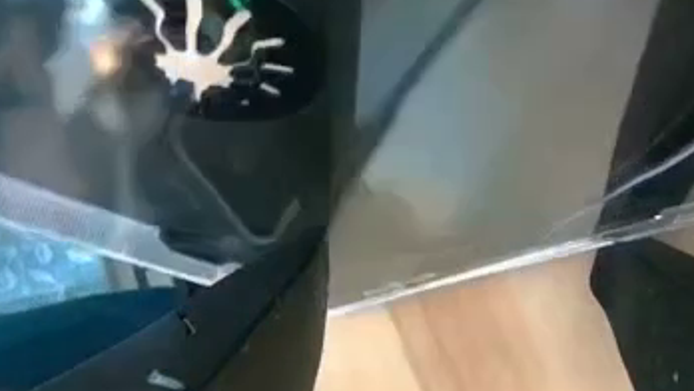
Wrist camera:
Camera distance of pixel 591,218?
10.3 cm.

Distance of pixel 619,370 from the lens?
10.1 cm.

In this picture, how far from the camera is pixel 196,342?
7.0 cm.

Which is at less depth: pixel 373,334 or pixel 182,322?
Pixel 182,322.

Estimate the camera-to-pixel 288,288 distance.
8.4 cm.

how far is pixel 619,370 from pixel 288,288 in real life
5.6 cm.

